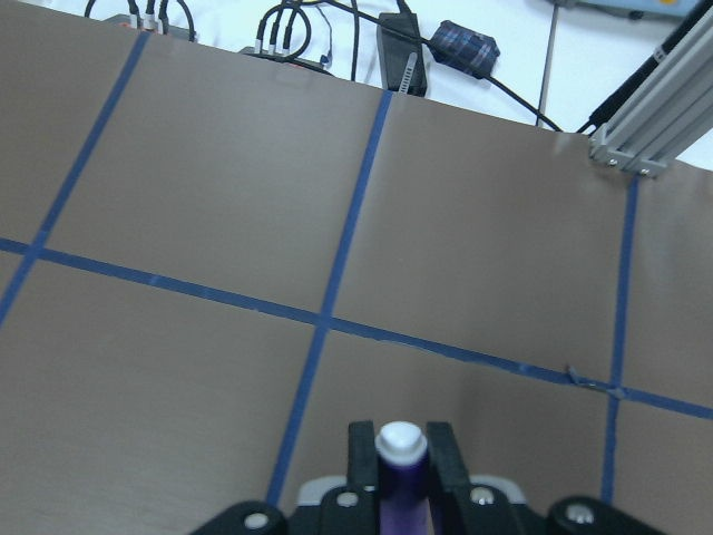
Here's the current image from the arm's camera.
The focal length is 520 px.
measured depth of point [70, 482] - 0.370 m
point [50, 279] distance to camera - 0.416 m
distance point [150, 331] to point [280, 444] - 0.134 m
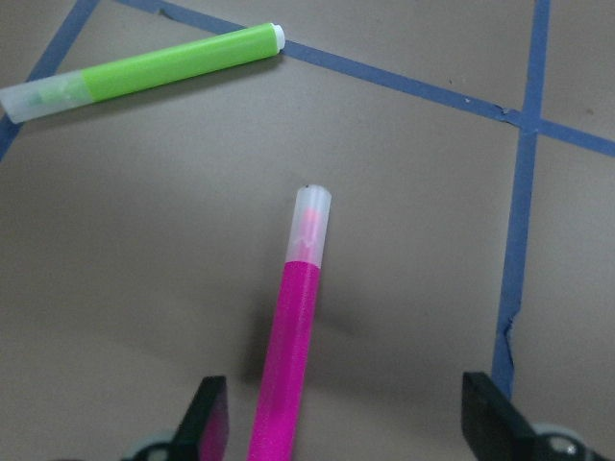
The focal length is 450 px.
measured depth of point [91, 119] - 0.210 m
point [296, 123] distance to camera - 0.222 m
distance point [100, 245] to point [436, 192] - 0.155 m
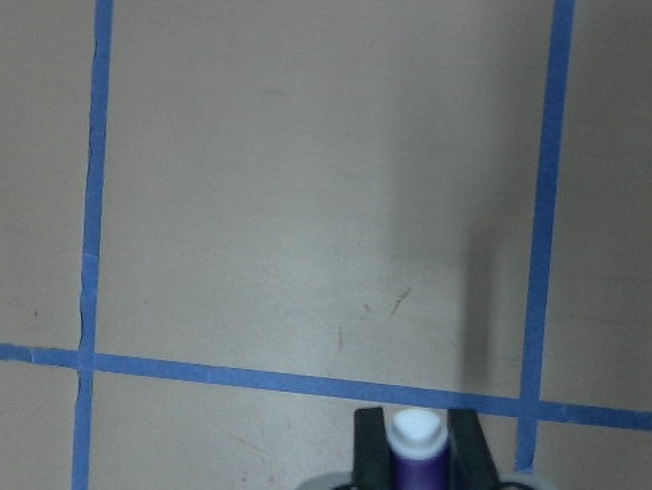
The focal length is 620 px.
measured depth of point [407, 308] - 0.323 m
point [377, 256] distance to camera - 0.323 m
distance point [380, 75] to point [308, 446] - 0.202 m
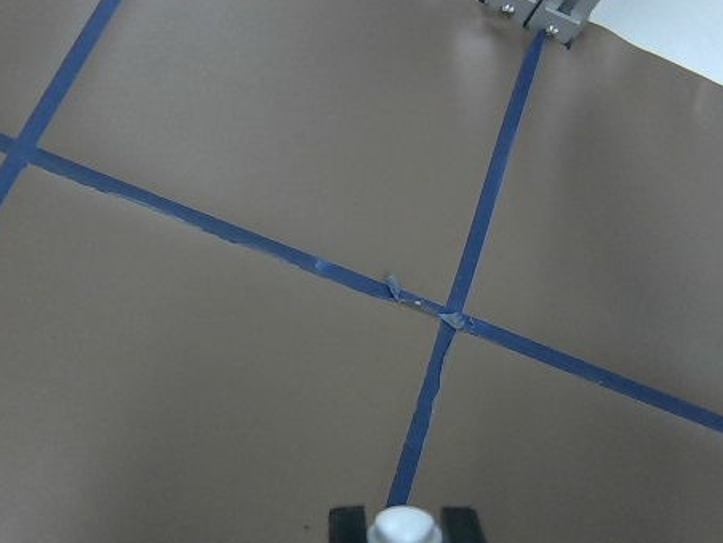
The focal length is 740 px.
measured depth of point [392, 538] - 0.139 m
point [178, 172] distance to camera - 0.403 m
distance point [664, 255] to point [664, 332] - 0.050 m
